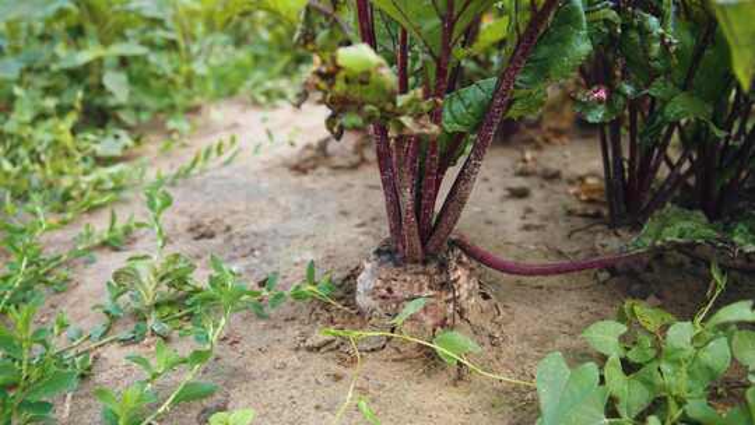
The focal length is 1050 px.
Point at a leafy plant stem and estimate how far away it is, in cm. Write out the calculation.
Location: (436, 348)
Edge pixels: (327, 329), (534, 385)
Apparent span = sqrt((534 - 327)^2 + (385 - 329)^2) = 214 px
True span: about 12.5 cm
Depth = focal length * true span / apparent span = 1050 * 12.5 / 214 = 61.3 cm
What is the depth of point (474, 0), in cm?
57.3
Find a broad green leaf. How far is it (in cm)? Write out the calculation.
Location: (676, 228)
Edge pixels: (632, 242), (712, 225)
Apparent span = sqrt((712 - 632)^2 + (242 - 225)^2) = 82 px
True span: about 5.1 cm
Depth = focal length * true span / apparent span = 1050 * 5.1 / 82 = 65.3 cm
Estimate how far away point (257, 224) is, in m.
0.830
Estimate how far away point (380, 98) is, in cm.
54.4
